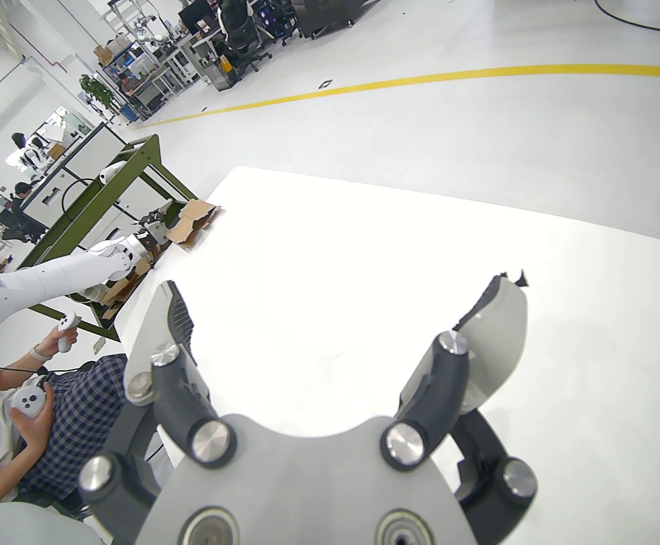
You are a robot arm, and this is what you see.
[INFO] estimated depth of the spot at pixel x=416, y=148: 138 centimetres.
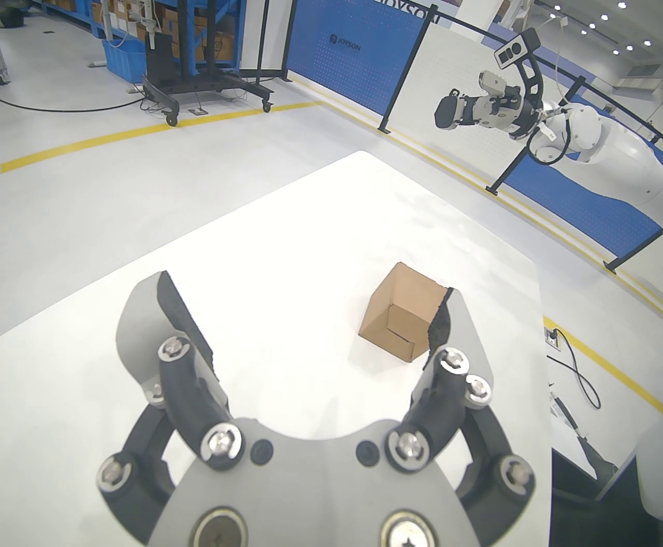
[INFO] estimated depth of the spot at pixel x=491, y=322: 45 centimetres.
